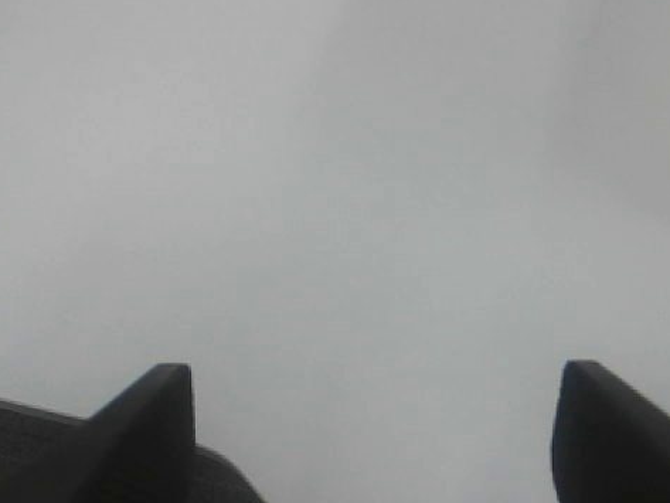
What distance separates point (186, 408) from the camera?
A: 2 in
B: 5 in
Answer:
B
Camera-to-point (533, 316) range?
A: 14 in
B: 9 in
Answer:
A
How far into the scene is point (391, 312), counting from the camera?
A: 41 in
B: 68 in
C: 15 in
D: 24 in
Answer:
C
Estimate how far from the lens point (544, 87) is.
A: 12 in
B: 6 in
C: 18 in
D: 8 in
Answer:
C
Assess if point (95, 281) is at a larger distance from the camera than point (36, 122).
A: Yes
B: No
Answer:
B
Tell me if point (286, 318) is nearer to the camera than 34 in.
A: No
B: Yes
Answer:
B
For the log: distance between point (36, 122) and point (286, 318)?
A: 8 in
B: 17 in
Answer:
A
